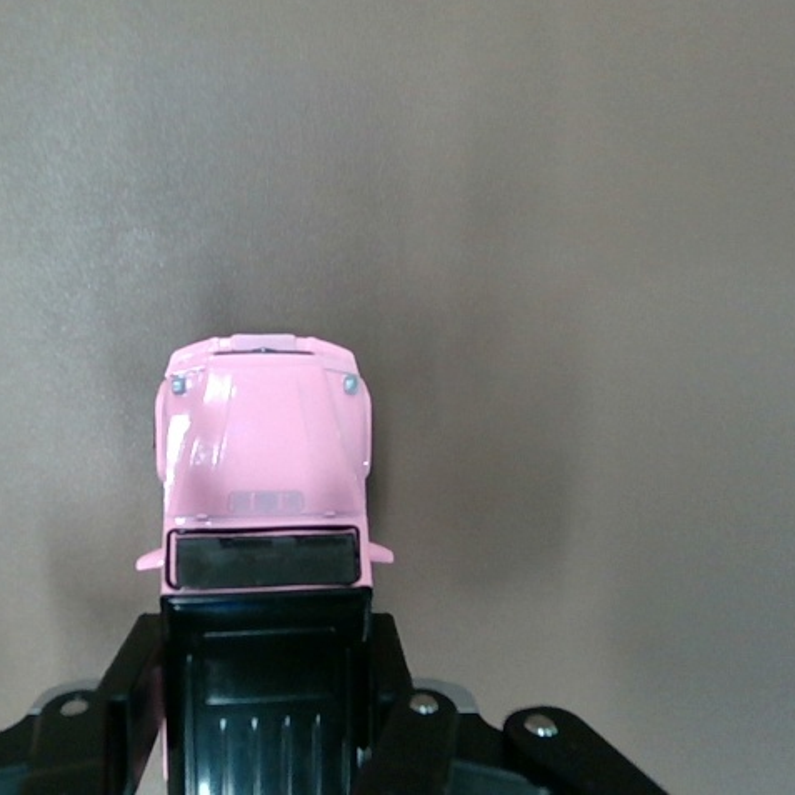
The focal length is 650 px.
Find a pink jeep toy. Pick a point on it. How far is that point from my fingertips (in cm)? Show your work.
Where the fingertips would meet: pixel (264, 646), depth ≈ 16.4 cm
Pink jeep toy: pixel (260, 412), depth ≈ 14.3 cm
Ahead = object depth − fingertip depth = 14.3 − 16.4 = -2.1 cm
Right of the fingertips ≈ 0.1 cm
Down from the fingertips ≈ -6.0 cm
Straight-line distance = √(ahead² + right² + down²) = √((-2.1)² + 0.1² + (-6.0)²) = 6.4 cm
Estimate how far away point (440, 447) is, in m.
0.182
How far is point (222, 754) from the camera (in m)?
0.128
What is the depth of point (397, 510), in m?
0.183
